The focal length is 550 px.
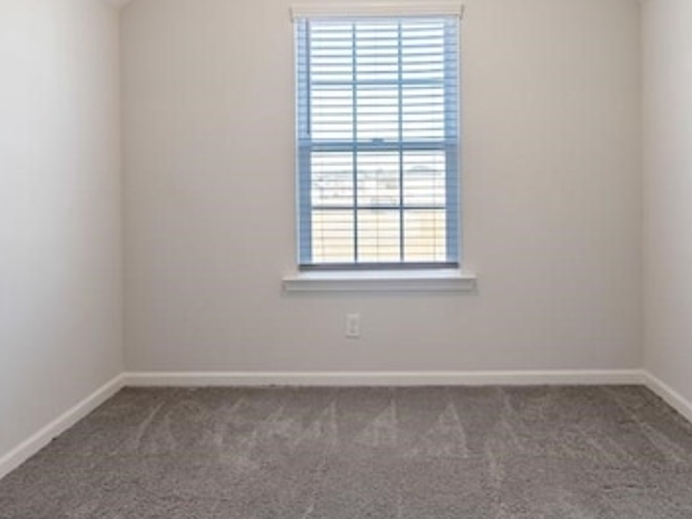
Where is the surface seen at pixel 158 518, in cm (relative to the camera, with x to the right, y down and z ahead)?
(-65, 89, 213)

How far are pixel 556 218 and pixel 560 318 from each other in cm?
59

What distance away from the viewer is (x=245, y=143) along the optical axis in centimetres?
322

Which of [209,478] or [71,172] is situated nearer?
[209,478]

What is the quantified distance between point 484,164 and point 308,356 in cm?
151

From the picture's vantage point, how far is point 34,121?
257cm

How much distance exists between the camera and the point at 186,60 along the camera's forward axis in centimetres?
318

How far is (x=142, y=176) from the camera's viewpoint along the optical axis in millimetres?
3298

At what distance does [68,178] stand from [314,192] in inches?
50.1

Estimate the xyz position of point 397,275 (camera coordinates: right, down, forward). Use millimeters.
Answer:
(311, 80, 3250)

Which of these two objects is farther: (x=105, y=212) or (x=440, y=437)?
(x=105, y=212)

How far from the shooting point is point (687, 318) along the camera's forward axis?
2688 mm

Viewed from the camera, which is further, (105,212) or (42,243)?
(105,212)

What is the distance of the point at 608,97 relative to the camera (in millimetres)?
2993

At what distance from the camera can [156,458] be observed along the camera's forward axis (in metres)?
2.57

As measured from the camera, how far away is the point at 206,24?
3143mm

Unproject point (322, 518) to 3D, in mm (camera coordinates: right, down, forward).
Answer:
(-71, 894, 2080)

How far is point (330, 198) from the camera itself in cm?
328

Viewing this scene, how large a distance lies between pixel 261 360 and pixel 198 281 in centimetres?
59

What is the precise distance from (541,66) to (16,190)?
2.71 m

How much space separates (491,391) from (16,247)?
8.09 ft
